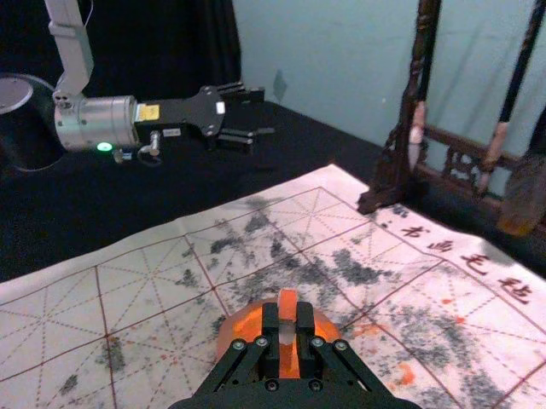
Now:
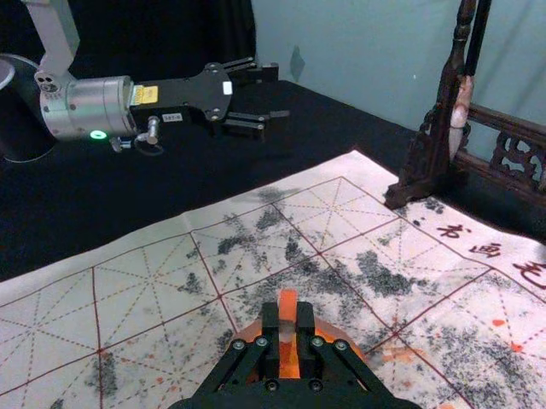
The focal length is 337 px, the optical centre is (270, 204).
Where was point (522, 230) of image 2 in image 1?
[470, 229]
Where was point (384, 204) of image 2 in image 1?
[357, 210]
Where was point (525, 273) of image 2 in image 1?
[470, 263]
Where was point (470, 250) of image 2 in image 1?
[428, 246]
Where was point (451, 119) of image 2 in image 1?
[410, 137]
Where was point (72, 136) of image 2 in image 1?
[80, 148]
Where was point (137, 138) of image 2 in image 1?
[141, 150]
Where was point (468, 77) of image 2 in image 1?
[422, 102]
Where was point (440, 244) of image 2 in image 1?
[403, 243]
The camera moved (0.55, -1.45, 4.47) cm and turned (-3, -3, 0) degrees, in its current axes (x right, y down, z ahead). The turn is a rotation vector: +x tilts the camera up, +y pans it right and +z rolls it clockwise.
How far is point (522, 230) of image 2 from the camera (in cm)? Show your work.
In image 1: (470, 229)
Lens distortion: small
Without the rotation = (470, 229) rotated by (3, 3, 0) degrees = (494, 212)
Shift in x = 494 - 522 = -28 px
Pixels from centre = 494 - 270 = 224 px
Depth = (focal length * move right - pixels from centre * move ahead) / shift = (337 * 0.55 - 224 * 4.47) / (-28) = (185.35 - 1001.28) / (-28) = -815.93 / (-28) = 29.1 cm
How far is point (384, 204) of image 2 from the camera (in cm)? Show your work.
In image 1: (357, 210)
Lens distortion: small
Without the rotation = (357, 210) rotated by (3, 3, 0) degrees = (376, 192)
Shift in y = 192 - 204 = -12 px
Pixels from centre = 192 - 204 = -12 px
Depth = (focal length * move down - pixels from centre * move ahead) / shift = (337 * (-1.45) - (-12) * 4.47) / (-12) = (-488.65 - (-53.64)) / (-12) = -435.01 / (-12) = 36.3 cm
